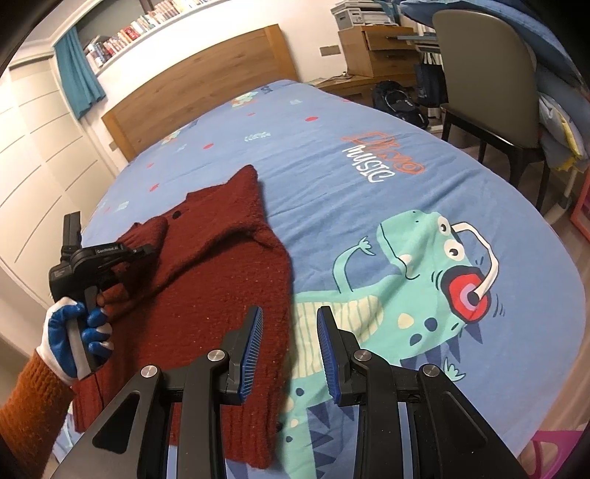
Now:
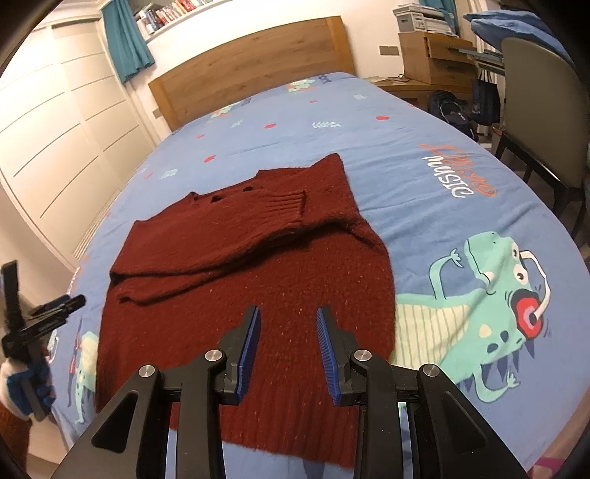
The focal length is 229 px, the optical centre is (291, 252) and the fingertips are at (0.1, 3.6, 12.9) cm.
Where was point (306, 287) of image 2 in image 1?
[212, 297]
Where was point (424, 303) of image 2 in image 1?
[326, 299]
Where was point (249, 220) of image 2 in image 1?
[172, 241]
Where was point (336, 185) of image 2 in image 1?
[243, 195]
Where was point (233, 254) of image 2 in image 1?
[160, 275]
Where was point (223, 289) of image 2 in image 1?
[152, 308]
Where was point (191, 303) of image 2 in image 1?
[131, 323]
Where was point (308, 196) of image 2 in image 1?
[220, 210]
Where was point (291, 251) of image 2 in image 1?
[202, 265]
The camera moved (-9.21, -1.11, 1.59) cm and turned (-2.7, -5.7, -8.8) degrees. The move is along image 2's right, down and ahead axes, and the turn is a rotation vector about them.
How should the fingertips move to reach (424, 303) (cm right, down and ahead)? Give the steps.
Same point in image 1: (326, 299)
Lens distortion: too large to triangulate
Depth by eye ≈ 21.3 cm
Right of the camera ≈ 14.5 cm
Down from the camera ≈ 5.5 cm
From the fingertips = (right, down, depth) − fingertips = (14.5, 5.5, 21.3) − (0.1, 3.6, 12.9) = (14.4, 1.9, 8.4) cm
Between the fingers? no
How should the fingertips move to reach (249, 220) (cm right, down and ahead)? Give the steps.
Same point in image 1: (172, 241)
Lens distortion: too large to triangulate
Depth by eye ≈ 32.6 cm
Right of the camera = (x − centre x) × depth ÷ focal length = (249 − 291) × 32.6 ÷ 229 = -6.0 cm
Down from the camera = (y − centre y) × depth ÷ focal length = (220 − 252) × 32.6 ÷ 229 = -4.6 cm
From the fingertips = (right, down, depth) − fingertips = (-6.0, -4.6, 32.6) − (0.1, 3.6, 12.9) = (-6.1, -8.2, 19.7) cm
Between the fingers? no
